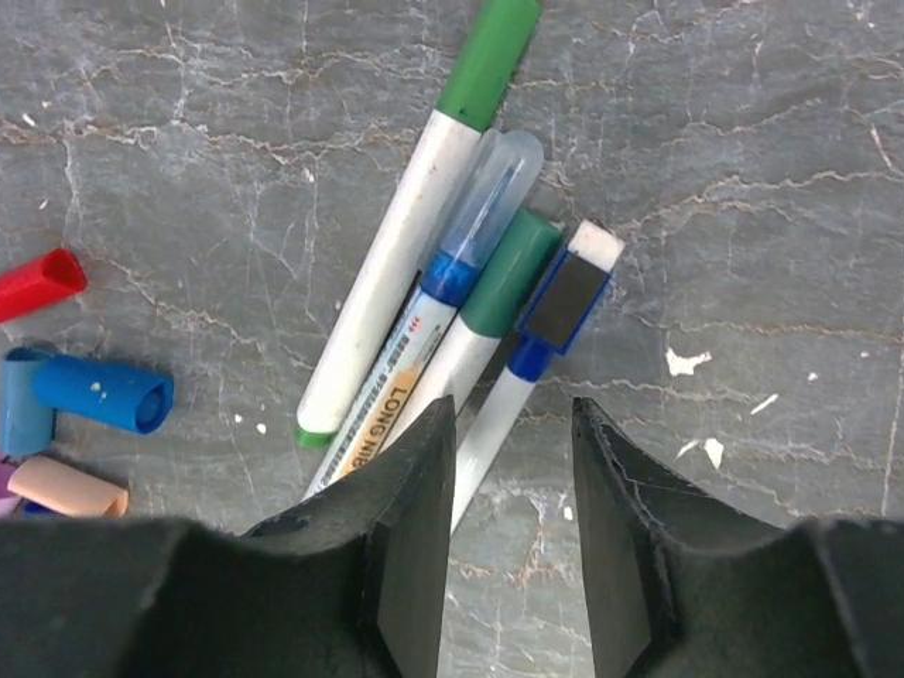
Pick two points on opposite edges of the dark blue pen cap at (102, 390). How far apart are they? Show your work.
Actual size ~ 1.6 cm
Edges: (94, 419), (111, 362)
Size in the image = sqrt((111 - 94)**2 + (419 - 362)**2) = 59 px
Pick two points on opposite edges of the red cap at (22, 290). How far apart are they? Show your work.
Actual size ~ 1.2 cm
Edges: (12, 268), (32, 311)
Size in the image = sqrt((32 - 12)**2 + (311 - 268)**2) = 47 px
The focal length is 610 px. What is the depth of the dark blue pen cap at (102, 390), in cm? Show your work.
Depth = focal length * actual size / size in the image = 610 * 1.6 / 59 = 16.5 cm
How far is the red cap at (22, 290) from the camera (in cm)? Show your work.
Depth = focal length * actual size / size in the image = 610 * 1.2 / 47 = 15.6 cm
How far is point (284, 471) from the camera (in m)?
0.176
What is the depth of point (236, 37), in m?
0.149
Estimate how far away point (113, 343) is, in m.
0.174
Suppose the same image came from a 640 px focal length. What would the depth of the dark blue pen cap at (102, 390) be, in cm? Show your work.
Depth = focal length * actual size / size in the image = 640 * 1.6 / 59 = 17.4 cm
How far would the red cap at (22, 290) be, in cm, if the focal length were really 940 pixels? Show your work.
Depth = focal length * actual size / size in the image = 940 * 1.2 / 47 = 24.0 cm
